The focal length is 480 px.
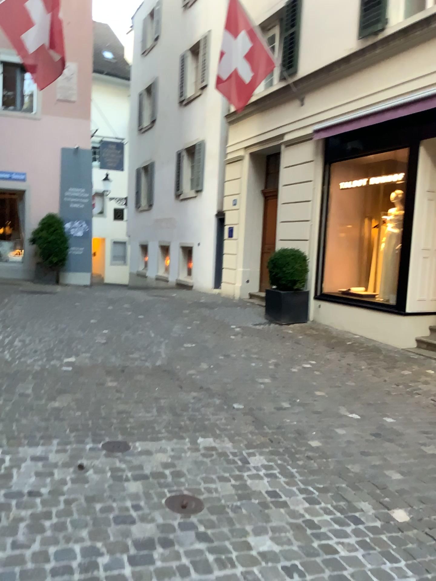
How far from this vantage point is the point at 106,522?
2.29m

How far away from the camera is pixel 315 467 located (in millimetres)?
3186

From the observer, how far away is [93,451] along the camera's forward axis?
3027 millimetres

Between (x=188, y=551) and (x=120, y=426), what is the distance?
1457mm

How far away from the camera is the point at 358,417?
4301 millimetres

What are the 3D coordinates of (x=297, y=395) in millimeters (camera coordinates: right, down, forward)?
(794, 1095, 4766)

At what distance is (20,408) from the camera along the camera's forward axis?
3.59m

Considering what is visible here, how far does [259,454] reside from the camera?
3289 millimetres

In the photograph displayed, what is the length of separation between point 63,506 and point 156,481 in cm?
55

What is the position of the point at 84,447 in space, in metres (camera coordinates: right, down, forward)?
(-0.85, 1.04, 3.08)

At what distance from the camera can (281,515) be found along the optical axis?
2.55 meters

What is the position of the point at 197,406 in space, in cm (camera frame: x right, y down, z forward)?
(-17, 105, 414)

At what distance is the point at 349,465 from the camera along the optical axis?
329 cm

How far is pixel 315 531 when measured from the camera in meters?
2.44
